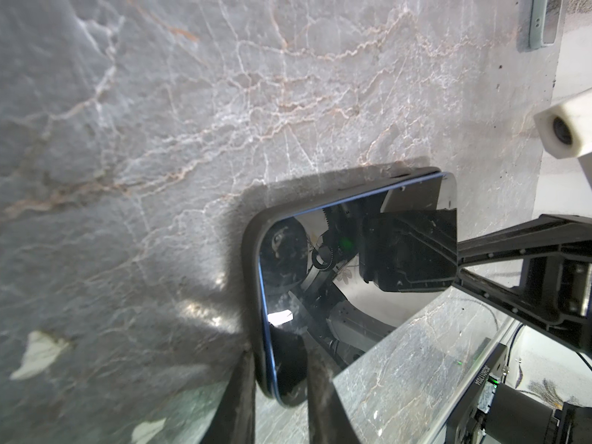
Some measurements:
Check: the spot at <283, 365> nearer than 0.2 metres to camera? Answer yes or no.
Answer: yes
Which is nearer to the camera, would you say: the spot at <522, 417> or the spot at <488, 106>?
Answer: the spot at <488, 106>
How far off is the spot at <561, 356> from whoever took this picture?
Answer: approx. 0.531 metres
What depth would a depth sensor at the camera report for the spot at <199, 275>?
Answer: approx. 0.080 metres
